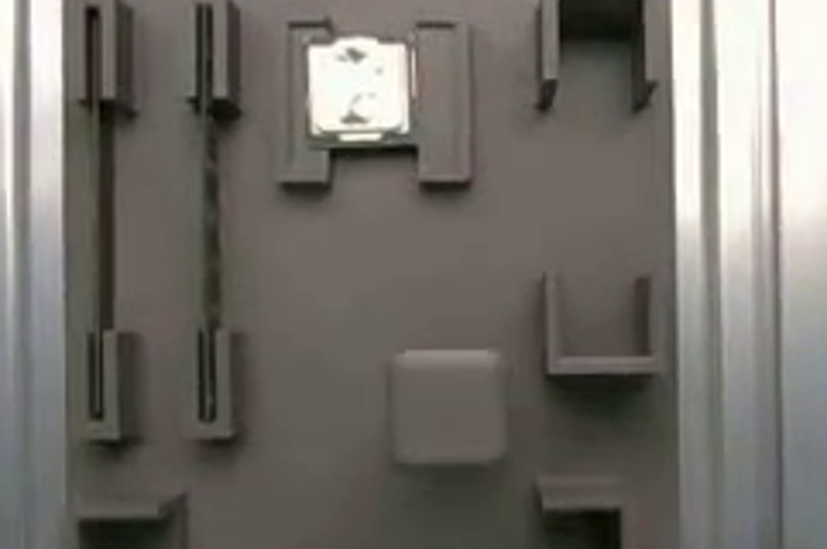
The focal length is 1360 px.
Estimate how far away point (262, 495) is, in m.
0.460
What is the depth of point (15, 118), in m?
0.462
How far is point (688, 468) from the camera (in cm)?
47.7
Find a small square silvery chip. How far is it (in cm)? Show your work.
Position in the image: (358, 77)
Edge pixels: (307, 90), (413, 90)
Size in pixels = 413 - 307 = 106 px
Physical size ≈ 3.5 cm
Distance from the camera = focal length * physical size / size in pixels = 1360 * 3.5 / 106 = 44.9 cm
